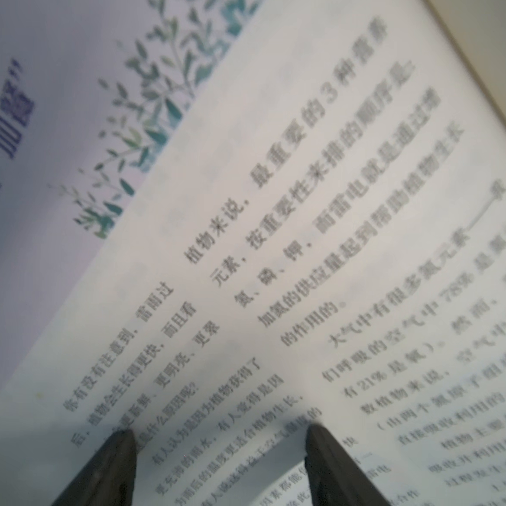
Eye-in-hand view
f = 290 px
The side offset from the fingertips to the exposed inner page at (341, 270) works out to 0.030 meters to the right.
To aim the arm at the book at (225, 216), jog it 0.000 meters to the right and 0.064 meters up.
